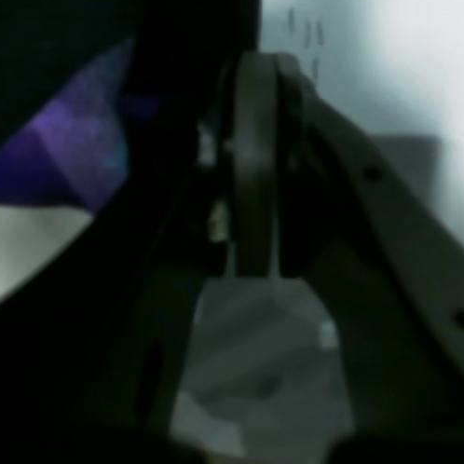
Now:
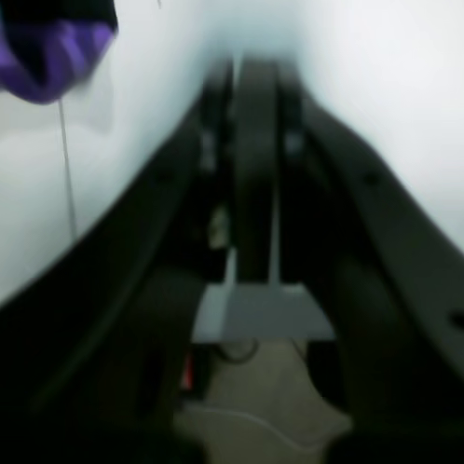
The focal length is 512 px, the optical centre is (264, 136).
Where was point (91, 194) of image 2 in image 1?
hidden
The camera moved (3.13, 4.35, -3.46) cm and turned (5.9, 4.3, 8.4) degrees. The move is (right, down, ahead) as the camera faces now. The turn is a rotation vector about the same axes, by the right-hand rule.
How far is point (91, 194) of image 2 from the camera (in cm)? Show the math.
In image 1: hidden, so can't triangulate
Estimated depth ≈ 18.4 cm
